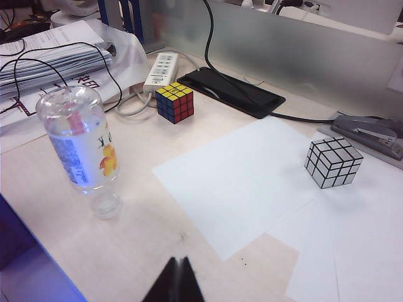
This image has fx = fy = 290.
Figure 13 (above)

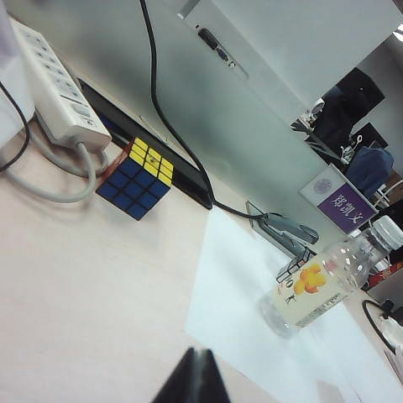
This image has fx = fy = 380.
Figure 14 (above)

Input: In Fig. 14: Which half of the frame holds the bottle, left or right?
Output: Right
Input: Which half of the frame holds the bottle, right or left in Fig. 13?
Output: Left
